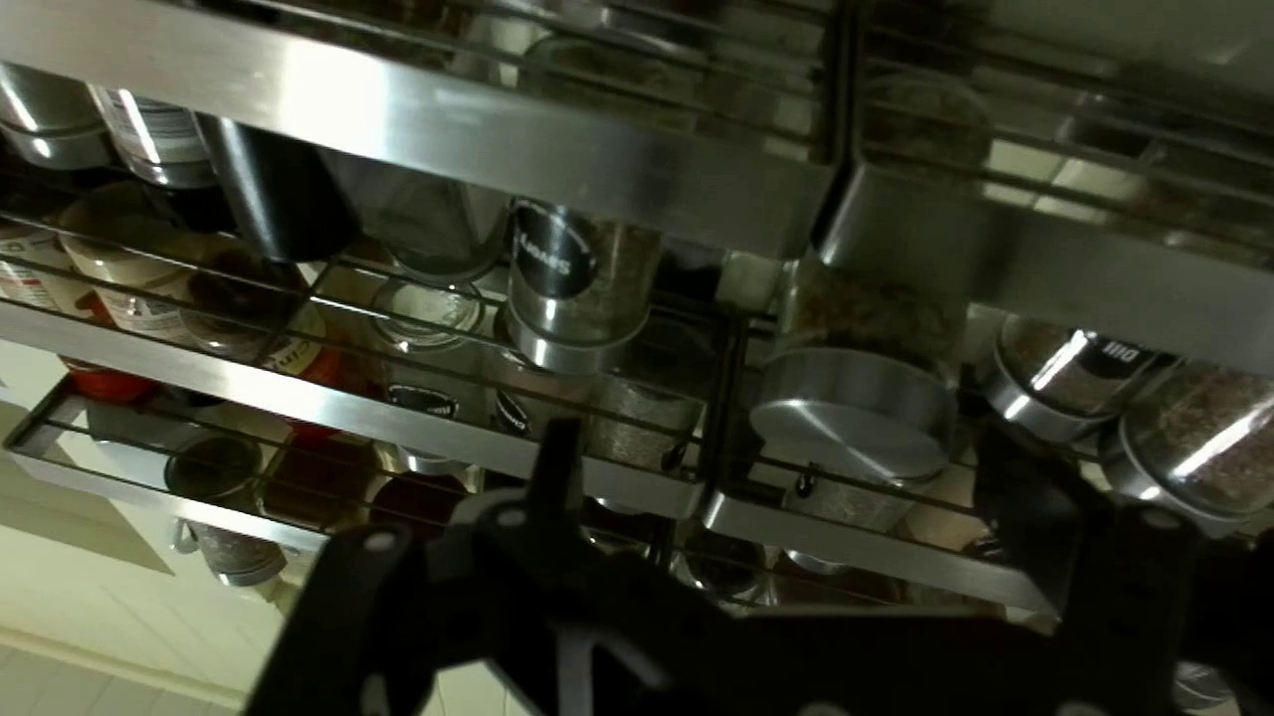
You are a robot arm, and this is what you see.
which one closer to camera, the broad silver lid or the round black label located at (551, 253)?
Answer: broad silver lid
I'd like to know the distance between the round black label located at (551, 253) and the black Dill label located at (1111, 357). Use cm. Leave out the unit.
Answer: 15.6
Edge to edge, how wide is the broad silver lid? Use cm. Leave out the unit.
Answer: 4.1
Find the distance between the black Dill label located at (1111, 357) and the camera. Use cm. Leave out the unit.
Answer: 20.2
